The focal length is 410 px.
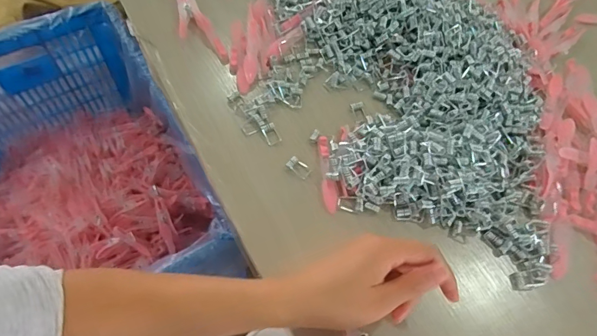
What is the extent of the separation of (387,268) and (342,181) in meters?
0.11

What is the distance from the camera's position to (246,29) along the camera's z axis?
1.545ft

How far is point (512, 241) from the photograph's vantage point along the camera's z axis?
0.37 metres

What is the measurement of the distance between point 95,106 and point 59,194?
0.42 meters

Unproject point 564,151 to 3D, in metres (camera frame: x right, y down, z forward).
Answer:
(0.261, -0.016, 0.407)

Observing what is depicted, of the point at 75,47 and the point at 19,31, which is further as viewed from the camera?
the point at 75,47

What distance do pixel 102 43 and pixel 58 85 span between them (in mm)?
175

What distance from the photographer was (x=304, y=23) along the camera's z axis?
47.5 cm

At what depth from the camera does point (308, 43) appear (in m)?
0.48

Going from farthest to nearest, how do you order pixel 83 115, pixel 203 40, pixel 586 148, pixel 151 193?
pixel 83 115 > pixel 151 193 > pixel 203 40 > pixel 586 148

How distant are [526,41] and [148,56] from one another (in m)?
0.44

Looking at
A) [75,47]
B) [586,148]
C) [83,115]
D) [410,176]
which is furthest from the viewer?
[83,115]

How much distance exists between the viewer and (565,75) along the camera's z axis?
18.64 inches

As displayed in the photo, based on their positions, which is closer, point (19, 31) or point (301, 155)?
point (301, 155)

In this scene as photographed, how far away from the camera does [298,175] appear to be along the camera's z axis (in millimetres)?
396

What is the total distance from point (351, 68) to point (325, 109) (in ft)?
0.21

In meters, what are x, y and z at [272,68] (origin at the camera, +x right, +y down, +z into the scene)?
(-0.028, -0.110, 0.458)

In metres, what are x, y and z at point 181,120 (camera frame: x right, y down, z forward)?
(-0.122, -0.050, 0.434)

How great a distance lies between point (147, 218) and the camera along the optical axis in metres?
0.80

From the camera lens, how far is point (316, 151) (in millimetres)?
413

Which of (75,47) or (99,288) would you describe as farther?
(75,47)

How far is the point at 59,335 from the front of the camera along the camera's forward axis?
0.30m

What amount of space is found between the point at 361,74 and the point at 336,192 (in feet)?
0.49
